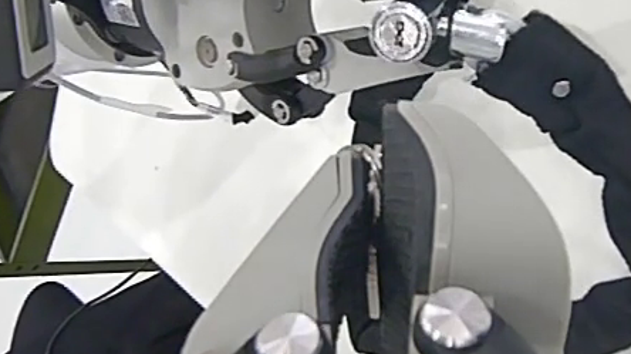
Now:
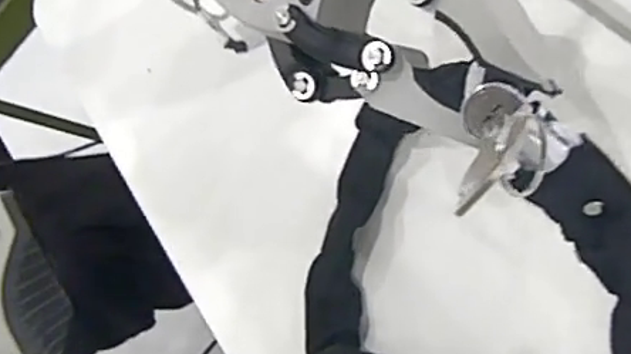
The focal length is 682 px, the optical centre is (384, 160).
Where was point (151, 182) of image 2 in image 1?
[189, 267]
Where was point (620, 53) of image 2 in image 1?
out of view
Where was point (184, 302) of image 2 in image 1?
out of view
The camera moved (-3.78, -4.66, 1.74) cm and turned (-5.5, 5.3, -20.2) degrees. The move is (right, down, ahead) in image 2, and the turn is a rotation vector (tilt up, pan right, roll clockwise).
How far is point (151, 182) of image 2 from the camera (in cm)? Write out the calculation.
Same point in image 1: (189, 267)
Lens distortion: small
Without the rotation = (189, 267) rotated by (5.5, -5.3, 20.2) degrees = (107, 118)
Shift in y = 118 - 182 = -64 px
Pixels from centre = 118 - 160 = -42 px
Depth = (focal length × move down - pixels from centre × move ahead) / shift = (682 × (-4.66) - (-42) × 1.74) / (-64) = (-3178.12 - (-73.08)) / (-64) = -3105.04 / (-64) = 48.5 cm
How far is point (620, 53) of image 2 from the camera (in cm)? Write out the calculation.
Same point in image 1: out of view, so can't triangulate
Estimated depth ≈ 30.3 cm
